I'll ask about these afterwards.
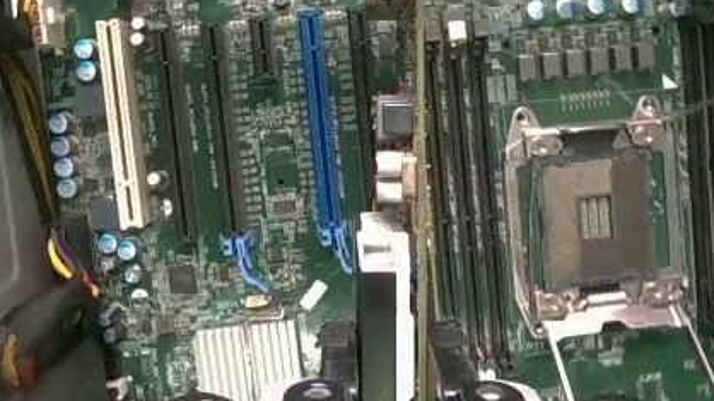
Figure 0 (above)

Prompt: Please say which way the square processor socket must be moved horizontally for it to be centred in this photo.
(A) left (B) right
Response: A

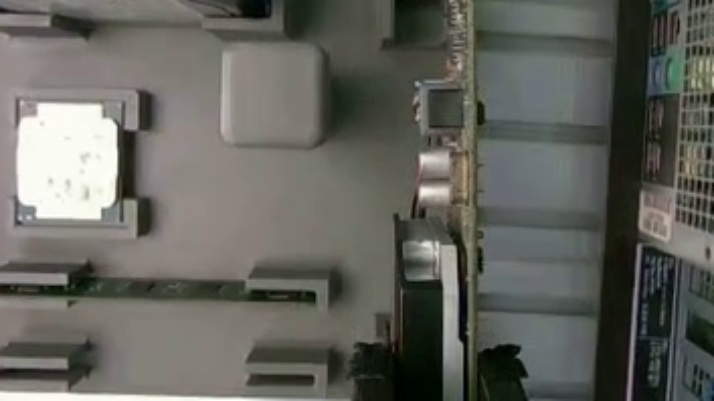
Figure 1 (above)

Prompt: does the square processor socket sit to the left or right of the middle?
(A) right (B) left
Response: B

